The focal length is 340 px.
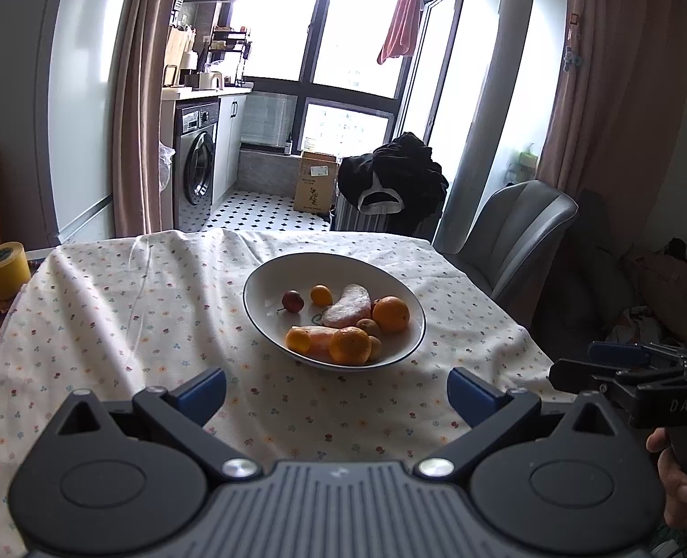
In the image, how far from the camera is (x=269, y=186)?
2.800 m

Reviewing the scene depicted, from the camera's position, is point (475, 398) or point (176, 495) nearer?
point (176, 495)

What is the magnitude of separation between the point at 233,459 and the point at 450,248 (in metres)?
1.518

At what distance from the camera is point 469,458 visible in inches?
2.37

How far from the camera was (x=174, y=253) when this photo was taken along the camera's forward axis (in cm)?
45.2

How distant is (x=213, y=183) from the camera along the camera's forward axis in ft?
7.042

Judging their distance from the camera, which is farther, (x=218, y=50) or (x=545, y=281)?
(x=218, y=50)

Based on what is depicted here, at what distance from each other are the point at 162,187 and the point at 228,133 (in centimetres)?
106.5

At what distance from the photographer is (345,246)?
0.585 metres

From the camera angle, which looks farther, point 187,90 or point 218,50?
point 218,50

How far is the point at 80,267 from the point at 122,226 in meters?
0.816

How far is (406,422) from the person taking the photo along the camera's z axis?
0.971 ft

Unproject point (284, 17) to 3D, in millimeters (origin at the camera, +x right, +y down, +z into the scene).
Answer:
(-479, -2214, 2158)

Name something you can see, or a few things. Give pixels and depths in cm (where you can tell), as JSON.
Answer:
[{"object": "white bowl", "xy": [297, 264], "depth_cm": 43.5}, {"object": "grey chair", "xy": [514, 242]}, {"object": "dark red fruit", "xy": [293, 301], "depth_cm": 38.3}, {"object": "yellow tape roll", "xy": [5, 264]}]

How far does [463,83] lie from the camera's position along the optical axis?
153.1 centimetres

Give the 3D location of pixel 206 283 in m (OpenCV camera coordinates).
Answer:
(-0.170, 0.005, 0.393)

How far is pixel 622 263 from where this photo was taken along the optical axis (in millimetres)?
1183

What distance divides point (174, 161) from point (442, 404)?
162.1cm
